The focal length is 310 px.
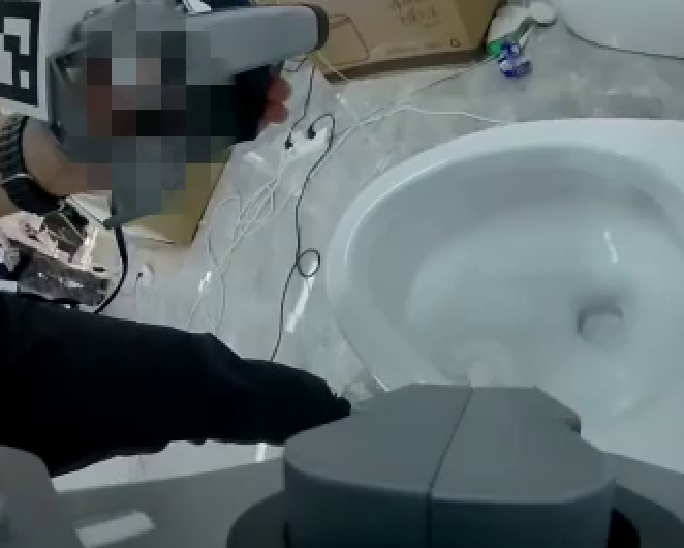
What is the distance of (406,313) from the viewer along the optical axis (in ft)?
1.402

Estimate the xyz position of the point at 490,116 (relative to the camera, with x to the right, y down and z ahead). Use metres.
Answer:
(0.402, -0.477, 0.791)

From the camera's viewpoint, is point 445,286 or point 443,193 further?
point 445,286

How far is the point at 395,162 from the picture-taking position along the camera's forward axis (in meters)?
0.970

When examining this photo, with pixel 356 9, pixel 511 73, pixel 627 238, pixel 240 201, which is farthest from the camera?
pixel 240 201

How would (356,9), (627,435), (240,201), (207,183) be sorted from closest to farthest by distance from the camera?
1. (627,435)
2. (356,9)
3. (240,201)
4. (207,183)

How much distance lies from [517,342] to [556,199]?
0.223m

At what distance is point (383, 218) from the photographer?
0.398 metres

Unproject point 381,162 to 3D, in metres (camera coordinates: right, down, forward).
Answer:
(0.114, -0.368, 1.012)

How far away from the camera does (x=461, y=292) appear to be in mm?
437

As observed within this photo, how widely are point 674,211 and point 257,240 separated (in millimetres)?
1291

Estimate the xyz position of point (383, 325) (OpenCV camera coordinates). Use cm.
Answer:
(4.7, 6.1, 37.0)

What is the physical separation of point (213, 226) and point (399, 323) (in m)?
1.389

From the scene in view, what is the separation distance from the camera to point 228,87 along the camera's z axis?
0.184 meters

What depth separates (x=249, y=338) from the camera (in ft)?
3.848

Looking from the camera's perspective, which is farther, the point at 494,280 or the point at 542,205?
the point at 494,280

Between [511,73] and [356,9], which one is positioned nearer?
[511,73]

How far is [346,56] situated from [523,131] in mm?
1174

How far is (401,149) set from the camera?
3.182 feet

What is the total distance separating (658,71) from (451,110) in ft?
2.134

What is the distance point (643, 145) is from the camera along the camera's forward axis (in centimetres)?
19.6

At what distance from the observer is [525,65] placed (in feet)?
2.429

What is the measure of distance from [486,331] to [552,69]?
0.871 meters
